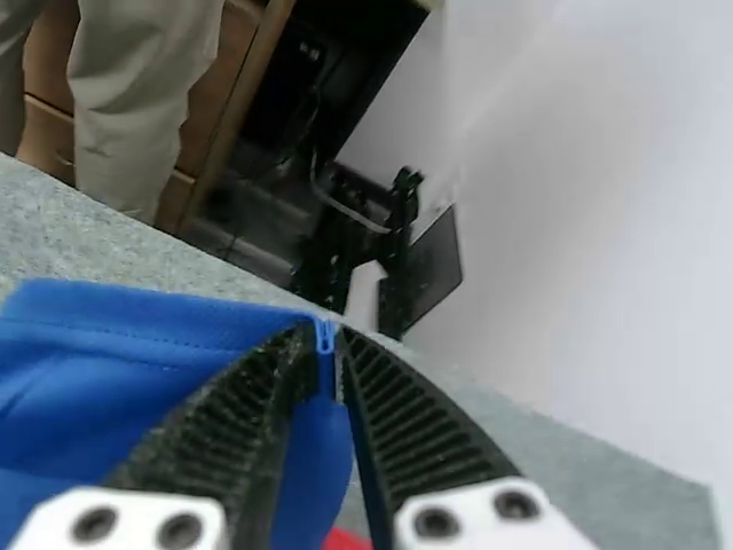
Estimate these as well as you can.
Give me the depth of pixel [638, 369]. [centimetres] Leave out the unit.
61.9
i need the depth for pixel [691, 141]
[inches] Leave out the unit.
28.5
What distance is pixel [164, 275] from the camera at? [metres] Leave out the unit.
0.356
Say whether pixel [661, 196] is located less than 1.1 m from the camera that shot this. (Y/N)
Y
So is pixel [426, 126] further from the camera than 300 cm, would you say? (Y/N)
N
